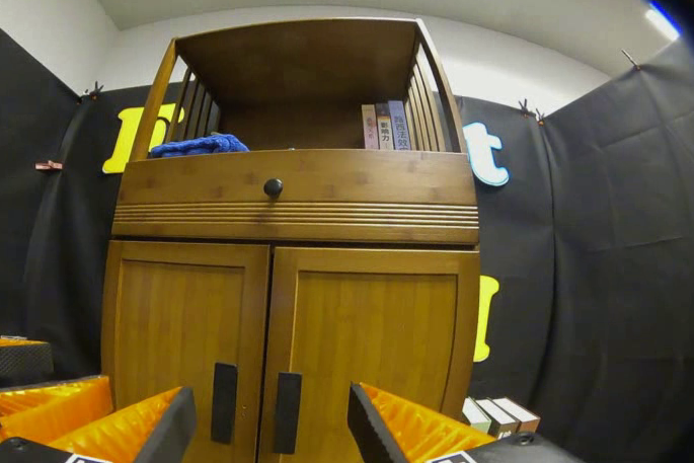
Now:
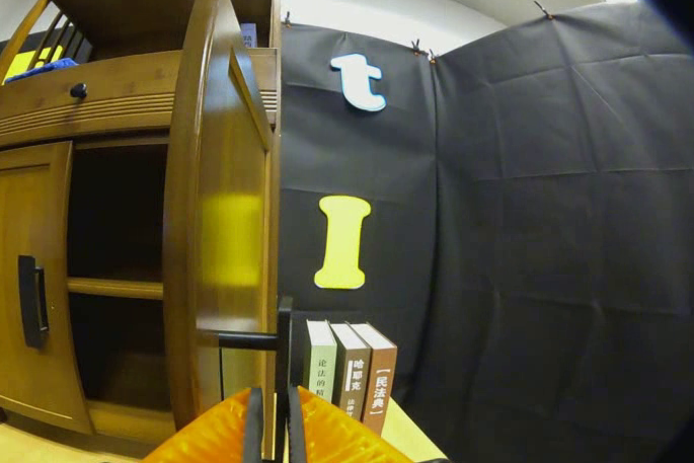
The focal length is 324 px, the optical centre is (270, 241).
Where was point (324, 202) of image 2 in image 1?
hidden
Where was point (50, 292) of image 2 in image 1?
[242, 394]
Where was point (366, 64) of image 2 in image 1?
[487, 133]
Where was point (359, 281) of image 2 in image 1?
[484, 354]
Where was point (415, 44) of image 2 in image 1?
[523, 104]
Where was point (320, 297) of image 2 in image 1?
hidden
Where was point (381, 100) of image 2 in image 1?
[505, 173]
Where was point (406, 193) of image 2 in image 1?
[528, 267]
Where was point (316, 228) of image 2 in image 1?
hidden
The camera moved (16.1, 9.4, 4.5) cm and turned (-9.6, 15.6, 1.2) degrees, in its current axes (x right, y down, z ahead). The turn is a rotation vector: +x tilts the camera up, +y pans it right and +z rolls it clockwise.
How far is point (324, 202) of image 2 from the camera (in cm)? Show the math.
In image 1: hidden, so can't triangulate
Depth ≈ 95.1 cm
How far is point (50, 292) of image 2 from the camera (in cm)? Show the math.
In image 1: (242, 394)
Lens distortion: too large to triangulate
Depth ≈ 37.6 cm
